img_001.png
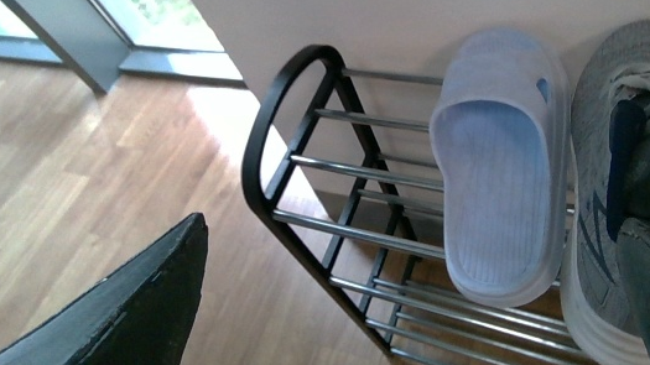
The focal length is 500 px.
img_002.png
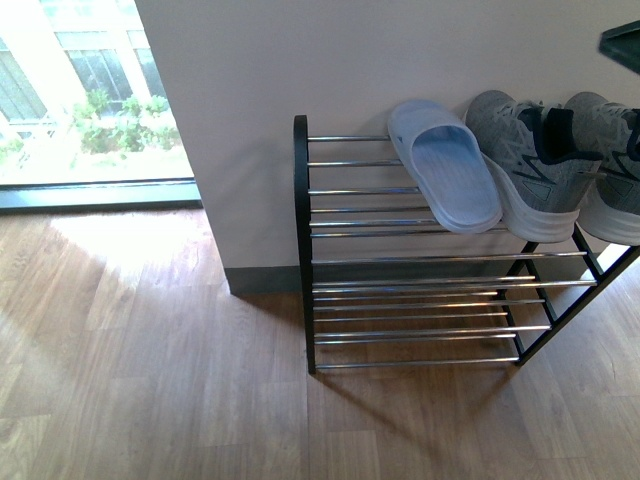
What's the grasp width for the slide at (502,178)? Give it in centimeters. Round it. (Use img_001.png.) 10 centimetres
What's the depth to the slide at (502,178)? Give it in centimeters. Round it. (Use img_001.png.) 37 centimetres
